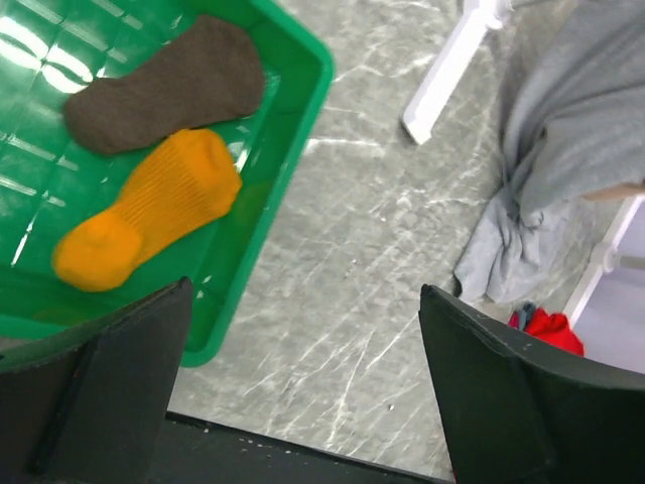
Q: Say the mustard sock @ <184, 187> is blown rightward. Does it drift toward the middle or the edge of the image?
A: The middle.
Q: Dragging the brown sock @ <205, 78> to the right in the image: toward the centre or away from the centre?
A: Toward the centre.
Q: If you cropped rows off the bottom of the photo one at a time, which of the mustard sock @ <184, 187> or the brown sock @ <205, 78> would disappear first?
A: The mustard sock.
